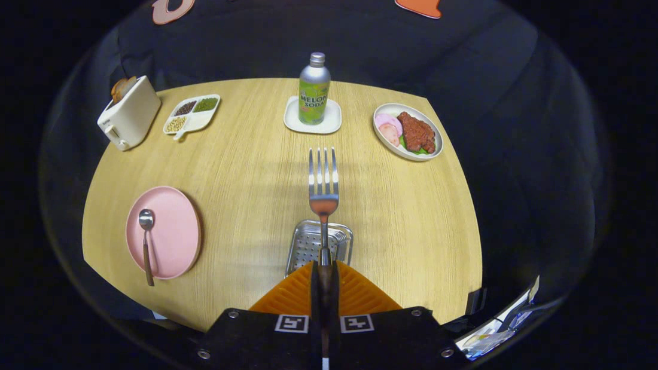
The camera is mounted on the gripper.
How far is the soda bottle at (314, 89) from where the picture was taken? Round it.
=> Approximately 34 centimetres
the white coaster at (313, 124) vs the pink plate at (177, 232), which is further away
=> The white coaster
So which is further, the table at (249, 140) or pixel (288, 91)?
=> Pixel (288, 91)
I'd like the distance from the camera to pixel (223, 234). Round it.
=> Approximately 31 centimetres
